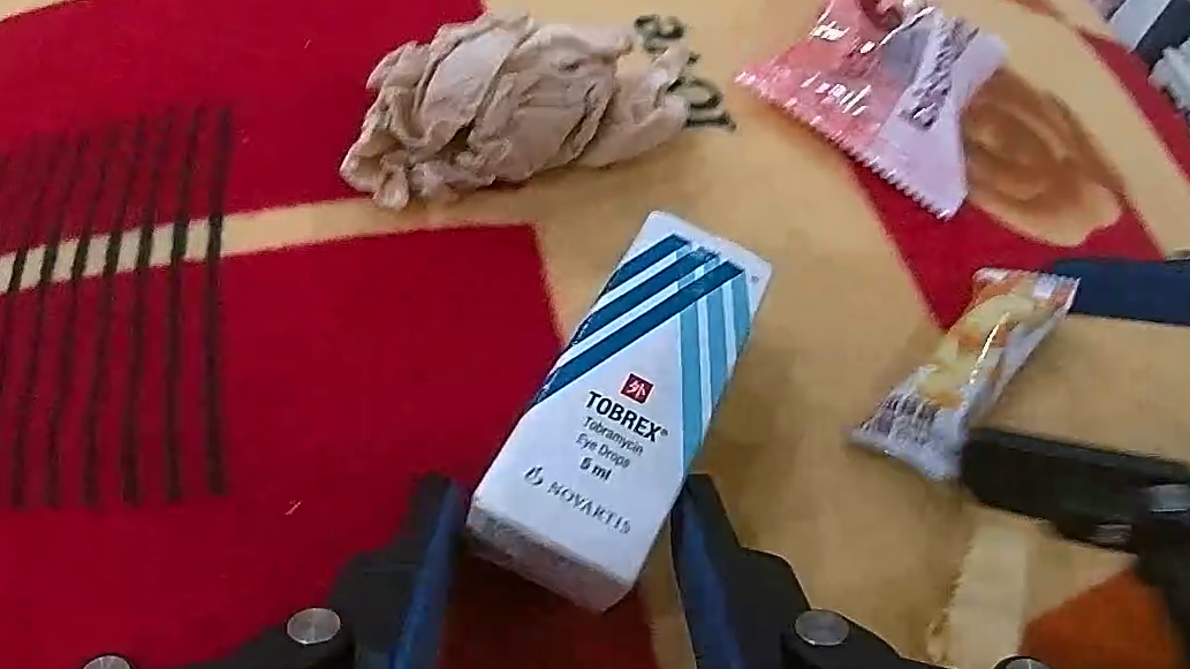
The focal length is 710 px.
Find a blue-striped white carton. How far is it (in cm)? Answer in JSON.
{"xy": [577, 491], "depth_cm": 10.5}
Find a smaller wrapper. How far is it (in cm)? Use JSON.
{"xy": [923, 424], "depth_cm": 14.3}
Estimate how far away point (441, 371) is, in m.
0.145
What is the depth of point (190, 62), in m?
0.180
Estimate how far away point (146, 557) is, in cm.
11.4
